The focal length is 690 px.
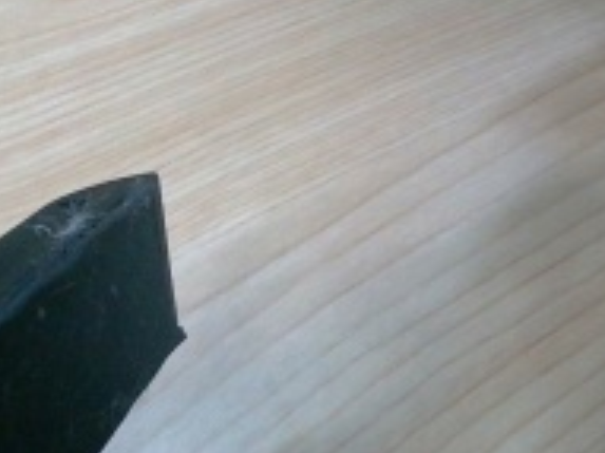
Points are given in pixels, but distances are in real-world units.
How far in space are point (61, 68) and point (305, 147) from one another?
0.222 feet

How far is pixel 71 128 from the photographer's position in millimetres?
174

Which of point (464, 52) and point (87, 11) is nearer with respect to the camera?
point (464, 52)

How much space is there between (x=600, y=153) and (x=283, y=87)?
78 mm

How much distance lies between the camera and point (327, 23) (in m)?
0.181

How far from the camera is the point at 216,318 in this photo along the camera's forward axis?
0.143 m

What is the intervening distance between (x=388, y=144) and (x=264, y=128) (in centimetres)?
3.0

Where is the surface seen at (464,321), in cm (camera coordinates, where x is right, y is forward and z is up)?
(3.2, 13.4, -1.9)

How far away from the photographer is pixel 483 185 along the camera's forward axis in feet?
0.488

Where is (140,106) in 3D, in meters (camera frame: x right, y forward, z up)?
(-0.037, 0.174, 0.029)

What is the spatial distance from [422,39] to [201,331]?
0.296 feet

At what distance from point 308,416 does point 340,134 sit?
65 millimetres

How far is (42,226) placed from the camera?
82 millimetres

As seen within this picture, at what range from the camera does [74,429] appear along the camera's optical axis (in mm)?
79

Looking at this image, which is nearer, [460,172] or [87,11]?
[460,172]

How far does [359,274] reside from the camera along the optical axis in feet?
0.468

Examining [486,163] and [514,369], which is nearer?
[514,369]

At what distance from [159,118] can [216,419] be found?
0.244ft

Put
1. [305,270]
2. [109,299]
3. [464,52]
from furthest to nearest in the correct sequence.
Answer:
[464,52]
[305,270]
[109,299]

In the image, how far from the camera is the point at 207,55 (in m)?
0.180

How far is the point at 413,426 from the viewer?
0.126 metres

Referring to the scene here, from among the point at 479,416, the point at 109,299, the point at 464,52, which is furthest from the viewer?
the point at 464,52

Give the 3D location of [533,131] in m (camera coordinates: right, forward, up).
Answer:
(0.054, 0.154, 0.022)
